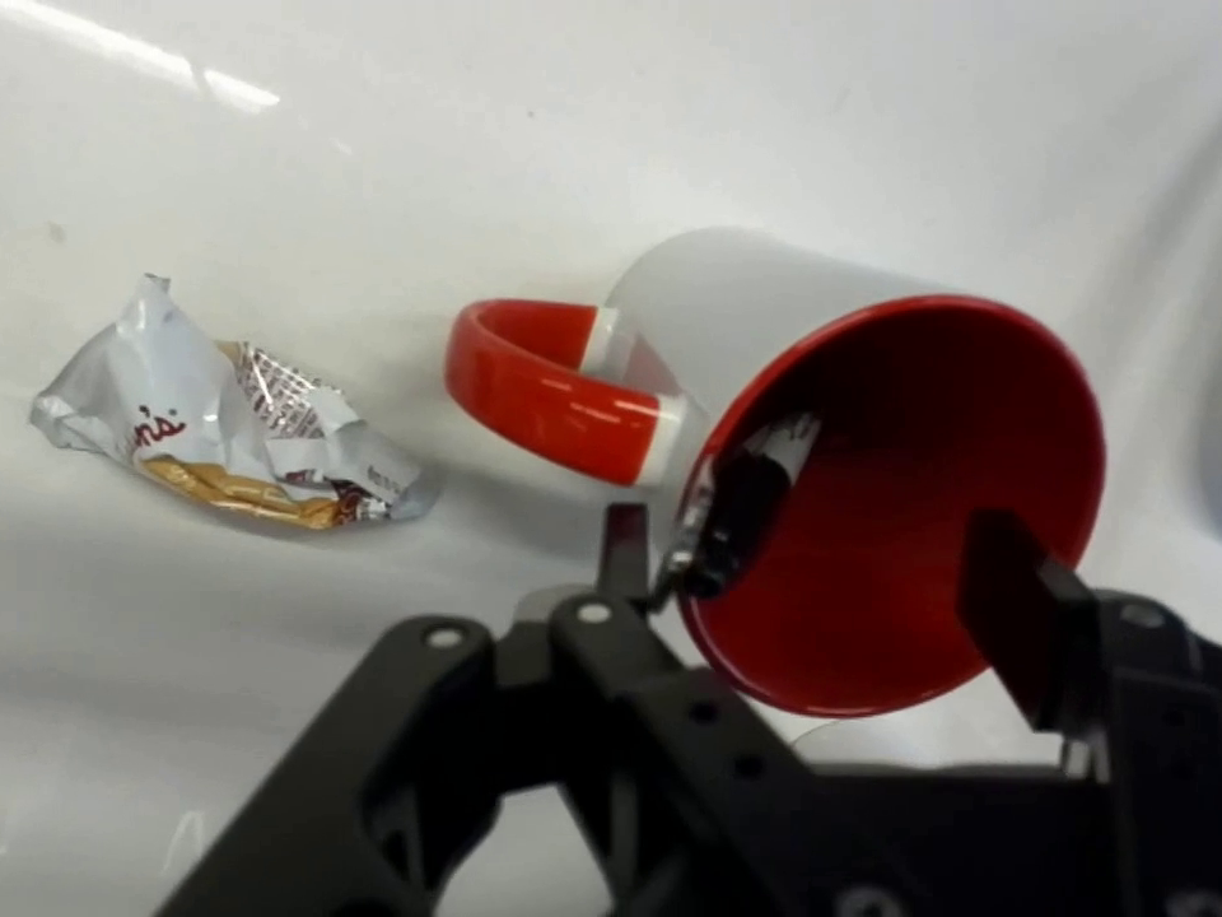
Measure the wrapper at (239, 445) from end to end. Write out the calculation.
Physical size ~ 7.2 cm
Edge pixels: (84, 345), (358, 521)
Size in the image = sqrt((358 - 84)**2 + (521 - 345)**2) = 326 px
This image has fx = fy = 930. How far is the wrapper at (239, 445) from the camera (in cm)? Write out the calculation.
Distance from the camera = focal length * physical size / size in the image = 930 * 7.2 / 326 = 20.5 cm
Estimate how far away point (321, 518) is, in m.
0.232
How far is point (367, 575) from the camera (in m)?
0.275
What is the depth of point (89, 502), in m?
0.247
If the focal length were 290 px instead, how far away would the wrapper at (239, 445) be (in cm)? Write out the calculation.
Distance from the camera = focal length * physical size / size in the image = 290 * 7.2 / 326 = 6.4 cm
